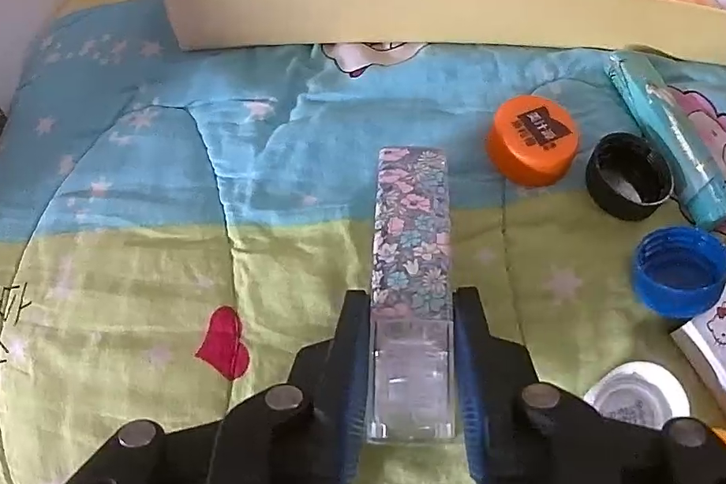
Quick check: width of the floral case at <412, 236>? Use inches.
0.8 inches.
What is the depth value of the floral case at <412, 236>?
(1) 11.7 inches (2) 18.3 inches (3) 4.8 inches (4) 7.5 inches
(3) 4.8 inches
